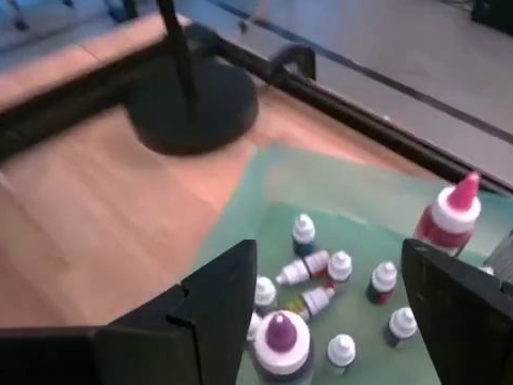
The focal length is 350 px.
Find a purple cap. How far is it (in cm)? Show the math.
Position in the image: (281, 341)
Edge pixels: (274, 350), (289, 319)
Apparent span = sqrt((289 - 274)**2 + (350 - 319)**2) = 34 px
True span ~ 1.7 cm
Distance from the camera = focal length * true span / apparent span = 350 * 1.7 / 34 = 17.5 cm
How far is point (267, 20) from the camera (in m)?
2.36
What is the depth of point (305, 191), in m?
0.35
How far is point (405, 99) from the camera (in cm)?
179.5
